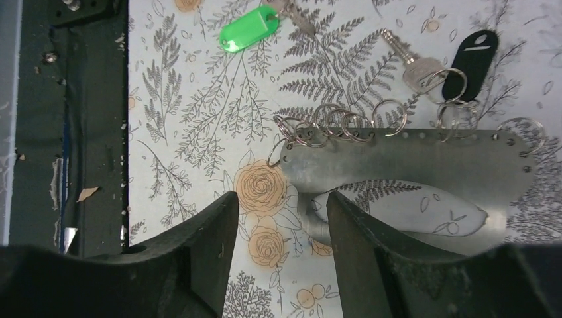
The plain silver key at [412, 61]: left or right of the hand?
My answer: right.

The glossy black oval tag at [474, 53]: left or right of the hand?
My answer: right.

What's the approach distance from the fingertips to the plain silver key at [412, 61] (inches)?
3.6 inches more.

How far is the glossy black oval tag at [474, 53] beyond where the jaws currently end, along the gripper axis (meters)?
0.081 meters from the fingertips.

